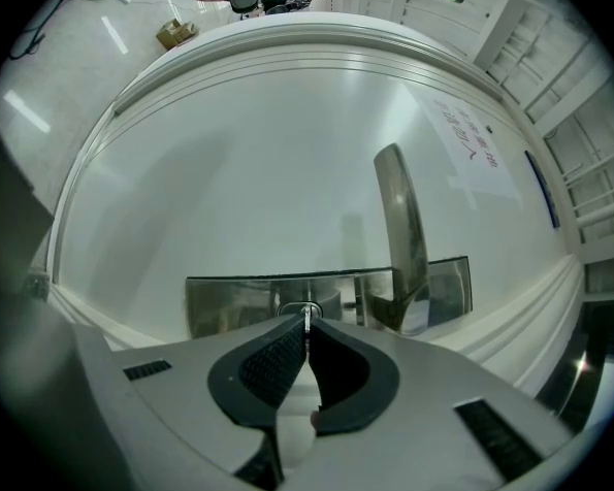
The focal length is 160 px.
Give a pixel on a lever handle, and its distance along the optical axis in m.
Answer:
(402, 232), 0.090 m

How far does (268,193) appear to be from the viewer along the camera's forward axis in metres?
0.16

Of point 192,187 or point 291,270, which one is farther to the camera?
point 192,187

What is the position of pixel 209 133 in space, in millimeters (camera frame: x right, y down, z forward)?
(-154, -174, 189)

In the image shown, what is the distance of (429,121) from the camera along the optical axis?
0.19m

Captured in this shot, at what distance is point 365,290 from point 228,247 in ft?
0.46

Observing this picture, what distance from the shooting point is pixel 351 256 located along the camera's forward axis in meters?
0.15

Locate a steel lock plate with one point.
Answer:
(226, 304)

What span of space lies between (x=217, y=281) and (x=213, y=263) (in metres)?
0.02

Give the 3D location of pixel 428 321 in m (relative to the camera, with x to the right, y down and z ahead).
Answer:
(0.122, 0.078, 0.124)

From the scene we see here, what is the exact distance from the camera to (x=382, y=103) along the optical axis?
194 mm

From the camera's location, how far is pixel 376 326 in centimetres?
12.7

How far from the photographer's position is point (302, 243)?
15.0 centimetres

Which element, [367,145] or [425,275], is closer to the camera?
[425,275]

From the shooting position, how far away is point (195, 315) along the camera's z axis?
13.5cm

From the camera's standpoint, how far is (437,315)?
12.4cm

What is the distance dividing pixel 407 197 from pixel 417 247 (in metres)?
0.03

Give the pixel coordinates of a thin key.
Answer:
(307, 315)

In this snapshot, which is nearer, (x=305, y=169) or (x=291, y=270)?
(x=291, y=270)

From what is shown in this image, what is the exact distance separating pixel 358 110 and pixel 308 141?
0.366ft
